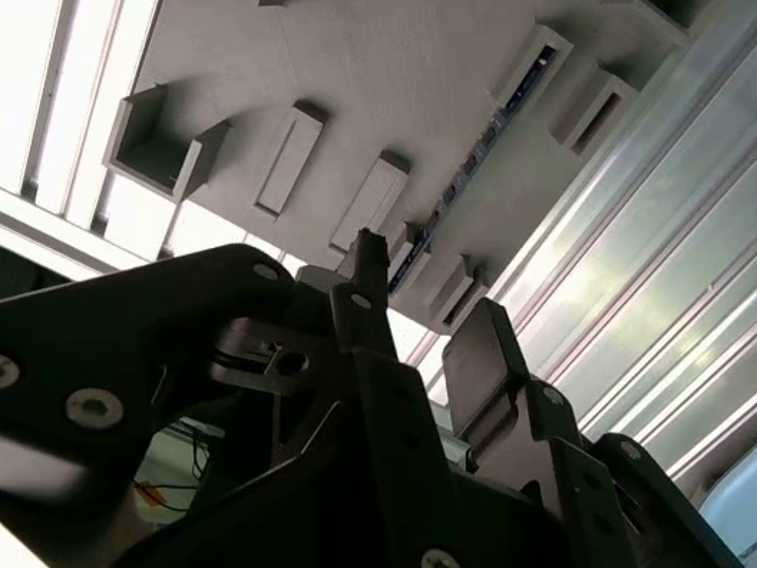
width of the gray block seen at (297, 135):
1.7 centimetres
length of the gray block seen at (297, 135):
5.6 centimetres
the gray block seen at (297, 135) camera range:
27.1 centimetres
